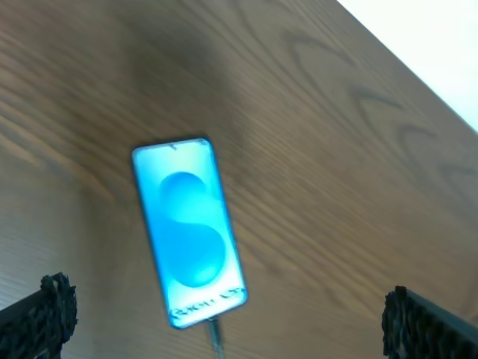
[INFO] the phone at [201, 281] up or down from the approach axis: down
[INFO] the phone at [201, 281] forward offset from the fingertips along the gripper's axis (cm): 15.8
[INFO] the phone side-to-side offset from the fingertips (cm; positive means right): -2.3
